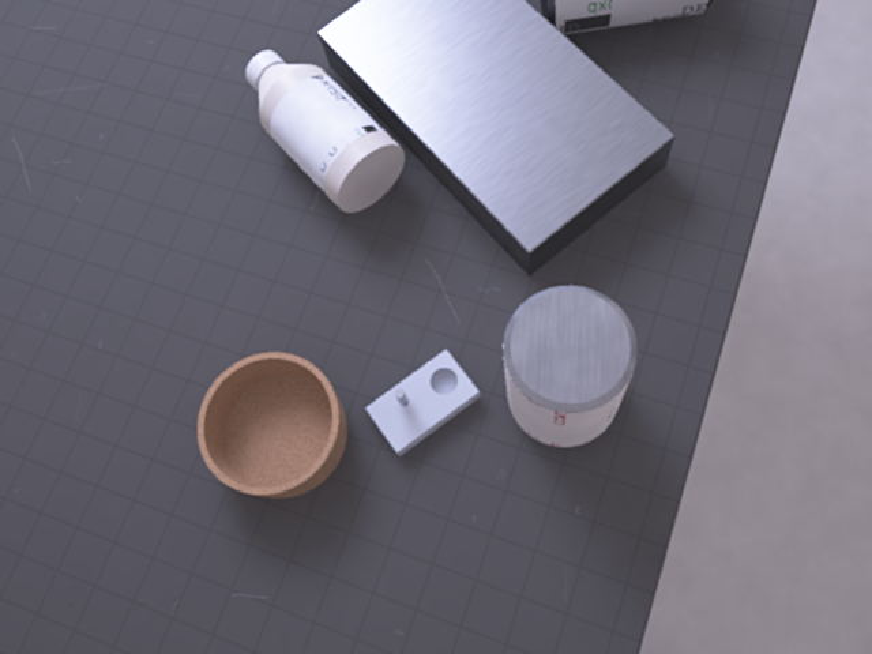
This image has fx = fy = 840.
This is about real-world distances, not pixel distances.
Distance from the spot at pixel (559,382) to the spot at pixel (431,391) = 13 cm
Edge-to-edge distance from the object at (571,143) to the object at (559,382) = 5 cm
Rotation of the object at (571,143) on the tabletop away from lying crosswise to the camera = 51°
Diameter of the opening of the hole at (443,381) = 2 cm
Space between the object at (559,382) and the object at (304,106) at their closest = 16 cm
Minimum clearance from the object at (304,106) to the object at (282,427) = 11 cm
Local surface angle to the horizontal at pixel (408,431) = 0°
